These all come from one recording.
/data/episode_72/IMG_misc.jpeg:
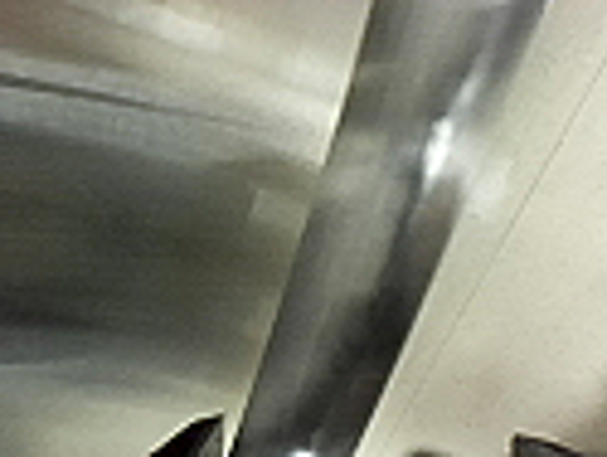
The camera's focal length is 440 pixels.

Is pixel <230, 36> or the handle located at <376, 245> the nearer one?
handle located at <376, 245>
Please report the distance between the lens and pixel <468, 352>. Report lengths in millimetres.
841
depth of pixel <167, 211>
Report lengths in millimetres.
189
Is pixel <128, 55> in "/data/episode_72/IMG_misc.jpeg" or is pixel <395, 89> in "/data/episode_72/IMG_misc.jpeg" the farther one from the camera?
pixel <128, 55> in "/data/episode_72/IMG_misc.jpeg"
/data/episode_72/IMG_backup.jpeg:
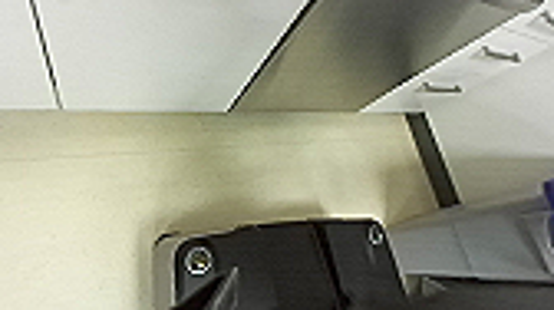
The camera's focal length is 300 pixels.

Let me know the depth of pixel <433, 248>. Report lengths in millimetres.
1102
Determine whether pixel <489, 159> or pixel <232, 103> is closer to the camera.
pixel <232, 103>
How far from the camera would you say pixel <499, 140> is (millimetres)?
1286
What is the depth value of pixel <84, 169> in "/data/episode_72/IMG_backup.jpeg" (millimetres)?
863
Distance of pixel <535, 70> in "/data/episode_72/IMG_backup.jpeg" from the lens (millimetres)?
1154
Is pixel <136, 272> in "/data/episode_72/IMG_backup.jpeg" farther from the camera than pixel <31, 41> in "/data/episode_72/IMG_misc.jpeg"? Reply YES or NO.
YES.
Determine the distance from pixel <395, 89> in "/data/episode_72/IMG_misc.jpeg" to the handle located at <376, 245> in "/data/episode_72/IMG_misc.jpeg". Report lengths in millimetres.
45
